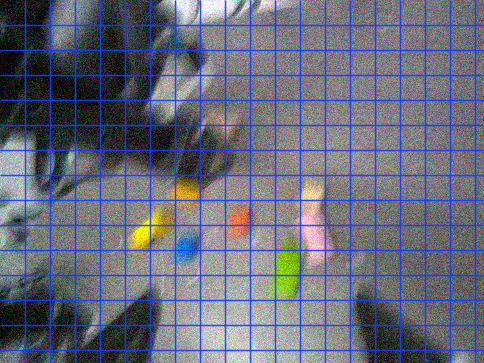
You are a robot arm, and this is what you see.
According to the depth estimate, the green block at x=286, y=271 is 0.255 metres from the camera.
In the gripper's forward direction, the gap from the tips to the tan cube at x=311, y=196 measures 0.179 metres.
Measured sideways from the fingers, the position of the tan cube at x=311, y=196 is 0.077 metres right.
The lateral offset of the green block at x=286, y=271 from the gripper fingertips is 0.039 metres right.
